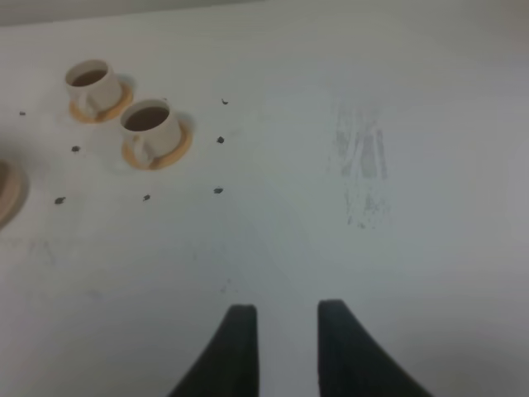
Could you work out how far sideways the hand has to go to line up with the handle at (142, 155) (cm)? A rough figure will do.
left: 12 centimetres

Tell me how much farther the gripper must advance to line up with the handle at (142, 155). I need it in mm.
379 millimetres

